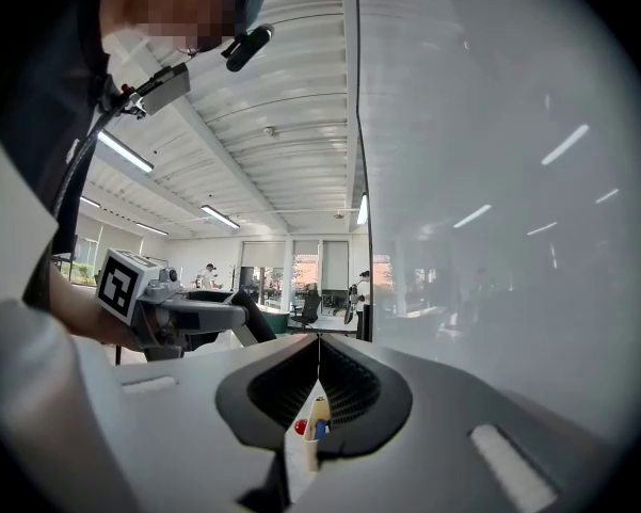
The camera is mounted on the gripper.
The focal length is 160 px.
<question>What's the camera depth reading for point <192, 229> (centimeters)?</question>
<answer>That's 374 centimetres.</answer>
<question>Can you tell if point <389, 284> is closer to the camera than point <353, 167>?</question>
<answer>Yes</answer>
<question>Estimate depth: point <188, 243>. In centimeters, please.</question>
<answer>Roughly 378 centimetres.</answer>
